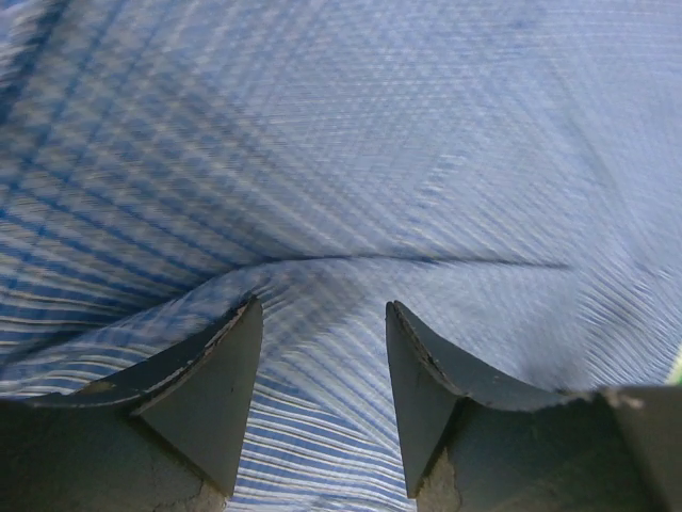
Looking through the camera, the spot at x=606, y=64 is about 213mm away.
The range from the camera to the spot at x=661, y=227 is 311mm.
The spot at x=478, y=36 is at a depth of 168mm.
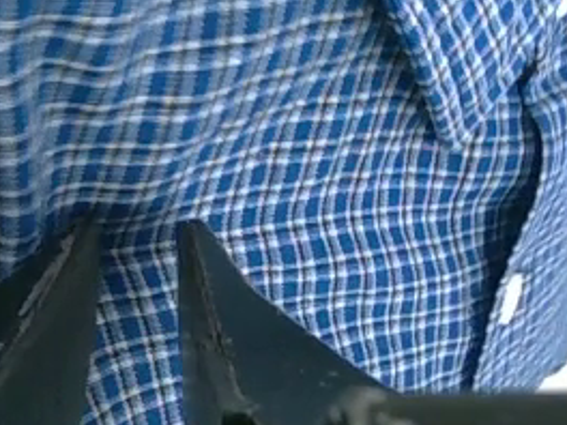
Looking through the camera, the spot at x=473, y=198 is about 219mm away.
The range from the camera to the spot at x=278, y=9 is 145mm.
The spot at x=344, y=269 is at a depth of 193mm.
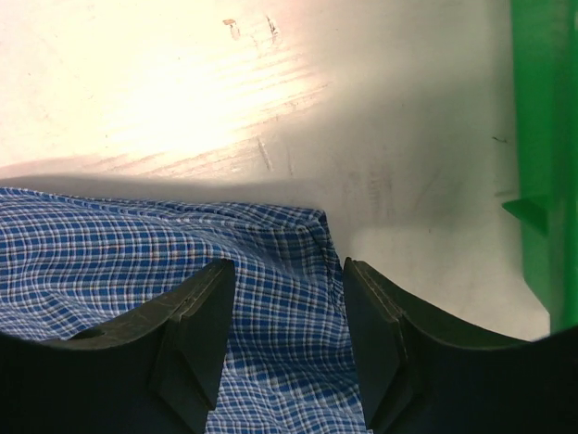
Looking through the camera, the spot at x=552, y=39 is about 110mm away.
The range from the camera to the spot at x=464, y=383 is 50mm.
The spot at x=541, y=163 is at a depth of 128mm.
